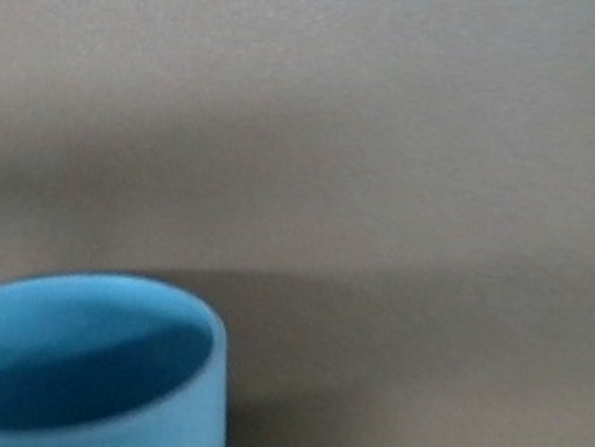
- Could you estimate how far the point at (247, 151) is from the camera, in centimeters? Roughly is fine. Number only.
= 20
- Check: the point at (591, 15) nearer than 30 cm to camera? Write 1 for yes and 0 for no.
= 1
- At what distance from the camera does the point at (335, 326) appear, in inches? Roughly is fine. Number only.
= 8
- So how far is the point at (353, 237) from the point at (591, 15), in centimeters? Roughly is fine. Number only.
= 7
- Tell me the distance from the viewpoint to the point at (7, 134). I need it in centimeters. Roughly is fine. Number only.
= 19
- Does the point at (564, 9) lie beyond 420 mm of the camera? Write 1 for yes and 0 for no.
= 0
